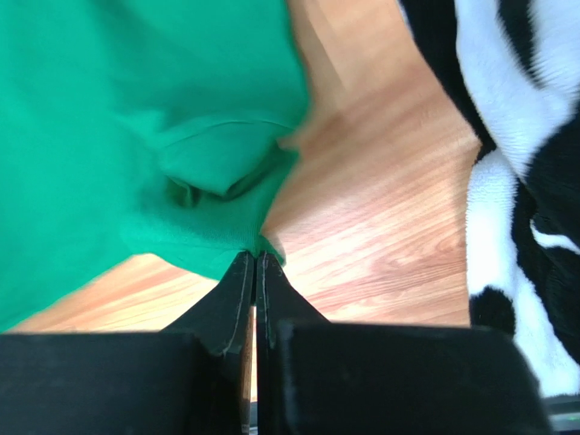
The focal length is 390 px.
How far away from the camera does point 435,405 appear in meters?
0.031

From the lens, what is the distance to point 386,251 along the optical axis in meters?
0.240

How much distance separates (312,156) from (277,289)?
148mm

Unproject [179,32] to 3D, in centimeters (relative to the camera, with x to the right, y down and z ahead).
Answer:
(-6.8, -11.3, 23.0)

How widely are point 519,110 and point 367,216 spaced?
0.111 meters

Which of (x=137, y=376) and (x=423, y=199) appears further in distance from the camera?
(x=423, y=199)

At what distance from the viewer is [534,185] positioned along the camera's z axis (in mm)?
141

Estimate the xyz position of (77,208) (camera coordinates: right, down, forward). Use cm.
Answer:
(-16.8, -0.7, 29.4)

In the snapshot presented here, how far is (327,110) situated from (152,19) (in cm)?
12.2

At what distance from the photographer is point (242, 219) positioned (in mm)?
232

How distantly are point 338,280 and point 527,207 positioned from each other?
0.115 meters

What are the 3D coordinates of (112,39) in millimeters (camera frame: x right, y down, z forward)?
(-114, -114, 238)

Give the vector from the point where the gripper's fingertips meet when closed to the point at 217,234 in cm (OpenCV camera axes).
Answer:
(-3.0, -0.6, 8.4)

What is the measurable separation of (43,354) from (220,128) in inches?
8.43

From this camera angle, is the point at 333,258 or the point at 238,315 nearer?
the point at 238,315

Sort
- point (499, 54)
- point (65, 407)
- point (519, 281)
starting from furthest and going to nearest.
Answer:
point (519, 281)
point (499, 54)
point (65, 407)

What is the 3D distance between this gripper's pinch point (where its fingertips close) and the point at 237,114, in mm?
115

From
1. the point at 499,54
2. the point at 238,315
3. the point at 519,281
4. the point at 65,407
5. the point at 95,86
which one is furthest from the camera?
the point at 95,86

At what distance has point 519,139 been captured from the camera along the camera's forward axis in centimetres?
13.9

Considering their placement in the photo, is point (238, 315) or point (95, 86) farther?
point (95, 86)

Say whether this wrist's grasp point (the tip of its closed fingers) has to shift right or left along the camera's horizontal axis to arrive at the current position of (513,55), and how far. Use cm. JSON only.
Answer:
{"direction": "right", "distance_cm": 8.8}

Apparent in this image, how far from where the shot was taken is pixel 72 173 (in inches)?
11.12

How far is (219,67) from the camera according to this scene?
0.759ft

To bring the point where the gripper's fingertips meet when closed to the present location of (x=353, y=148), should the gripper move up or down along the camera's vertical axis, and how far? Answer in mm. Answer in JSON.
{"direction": "up", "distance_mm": 56}

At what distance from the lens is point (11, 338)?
0.104ft

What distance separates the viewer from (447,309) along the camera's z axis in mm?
238

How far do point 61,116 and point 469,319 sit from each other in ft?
0.988
